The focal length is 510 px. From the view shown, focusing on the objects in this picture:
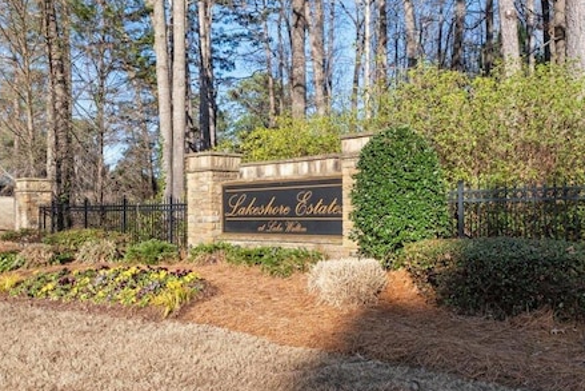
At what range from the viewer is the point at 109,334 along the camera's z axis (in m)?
4.59

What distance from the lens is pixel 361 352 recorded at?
4.16 metres

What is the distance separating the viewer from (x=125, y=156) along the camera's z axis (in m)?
21.9

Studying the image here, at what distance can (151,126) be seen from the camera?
75.3 ft

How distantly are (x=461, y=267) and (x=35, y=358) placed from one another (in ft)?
13.0

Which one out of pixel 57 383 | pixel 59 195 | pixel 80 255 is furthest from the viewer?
pixel 59 195

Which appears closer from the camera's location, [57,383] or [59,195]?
[57,383]

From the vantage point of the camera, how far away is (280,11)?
76.7 feet

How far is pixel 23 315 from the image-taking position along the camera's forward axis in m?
5.36

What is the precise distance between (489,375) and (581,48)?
7.09 meters

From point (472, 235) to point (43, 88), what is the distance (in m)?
16.2

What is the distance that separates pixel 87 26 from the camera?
18.4 meters

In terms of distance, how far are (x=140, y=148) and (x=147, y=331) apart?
17898 mm

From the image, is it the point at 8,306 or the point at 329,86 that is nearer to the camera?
the point at 8,306

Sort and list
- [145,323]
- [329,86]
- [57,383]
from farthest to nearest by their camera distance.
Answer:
[329,86], [145,323], [57,383]

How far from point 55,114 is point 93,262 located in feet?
19.6

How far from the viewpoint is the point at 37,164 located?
18.5 metres

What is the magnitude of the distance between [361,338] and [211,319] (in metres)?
1.64

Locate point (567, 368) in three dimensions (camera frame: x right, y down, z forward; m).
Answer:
(1.89, 1.20, 3.61)

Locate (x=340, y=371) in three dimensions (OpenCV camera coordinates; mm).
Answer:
(341, 1261, 3659)

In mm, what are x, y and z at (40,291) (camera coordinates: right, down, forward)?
(-3220, 1226, 6365)

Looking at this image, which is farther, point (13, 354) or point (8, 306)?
point (8, 306)

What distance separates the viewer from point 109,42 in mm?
18601
